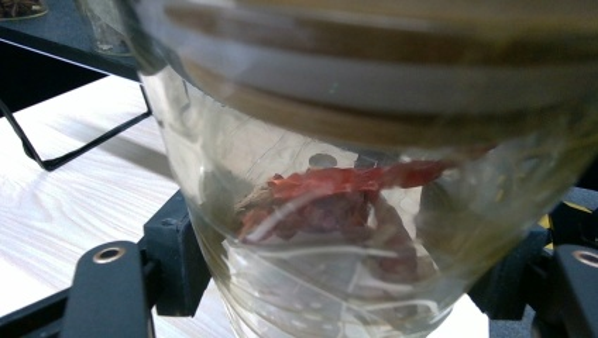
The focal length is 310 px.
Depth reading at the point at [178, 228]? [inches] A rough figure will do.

3 in

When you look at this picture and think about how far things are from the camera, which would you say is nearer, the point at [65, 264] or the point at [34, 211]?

the point at [65, 264]

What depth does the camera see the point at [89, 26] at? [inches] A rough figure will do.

9 in

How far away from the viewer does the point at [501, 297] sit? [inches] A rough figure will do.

3 in

